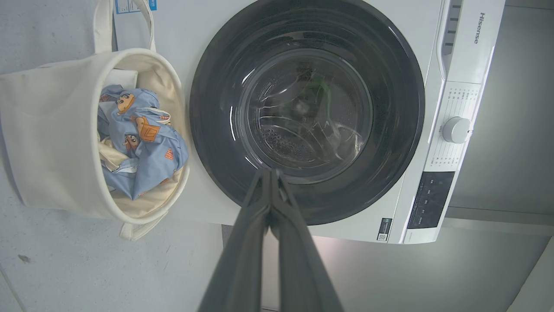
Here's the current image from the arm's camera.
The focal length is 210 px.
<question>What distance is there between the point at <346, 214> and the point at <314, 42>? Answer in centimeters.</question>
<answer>38.0 centimeters</answer>
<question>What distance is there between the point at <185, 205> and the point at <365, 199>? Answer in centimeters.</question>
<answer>44.9 centimeters</answer>
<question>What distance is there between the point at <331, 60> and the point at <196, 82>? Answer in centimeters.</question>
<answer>29.0 centimeters</answer>
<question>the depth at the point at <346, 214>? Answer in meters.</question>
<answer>0.484 meters</answer>
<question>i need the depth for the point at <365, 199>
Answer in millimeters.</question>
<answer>473 millimeters</answer>
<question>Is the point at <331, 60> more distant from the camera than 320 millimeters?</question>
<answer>yep</answer>
